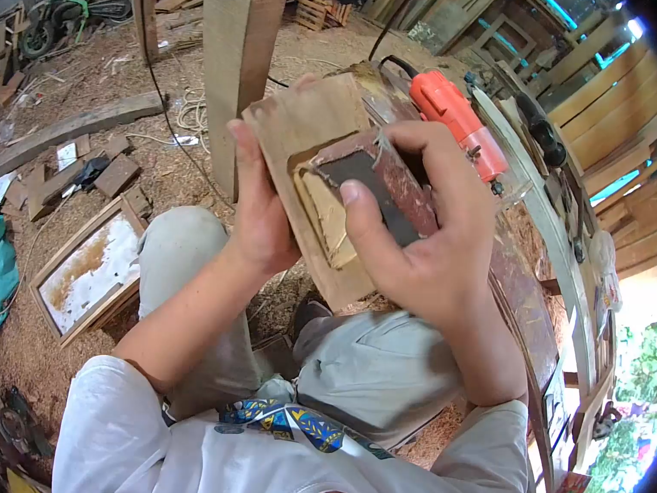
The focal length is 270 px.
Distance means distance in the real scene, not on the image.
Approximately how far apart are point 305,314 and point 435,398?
53.2 centimetres

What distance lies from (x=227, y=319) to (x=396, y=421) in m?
0.263

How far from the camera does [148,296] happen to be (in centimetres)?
27.6

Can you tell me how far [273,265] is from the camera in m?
0.222

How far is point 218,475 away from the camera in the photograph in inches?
5.22

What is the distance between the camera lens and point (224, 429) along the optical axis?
0.706 ft

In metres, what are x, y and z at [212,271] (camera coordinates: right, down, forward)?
(-0.101, 0.022, 0.216)

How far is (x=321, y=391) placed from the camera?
0.374 metres

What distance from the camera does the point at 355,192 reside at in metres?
0.144

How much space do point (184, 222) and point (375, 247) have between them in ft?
0.812

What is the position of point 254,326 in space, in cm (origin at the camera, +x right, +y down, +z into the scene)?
(-22.7, 25.0, 77.4)

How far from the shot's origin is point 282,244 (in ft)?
0.690

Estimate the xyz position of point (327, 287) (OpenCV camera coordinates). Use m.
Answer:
(-0.001, 0.032, 0.205)

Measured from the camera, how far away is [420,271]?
14.2 centimetres

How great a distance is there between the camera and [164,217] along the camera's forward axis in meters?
0.287
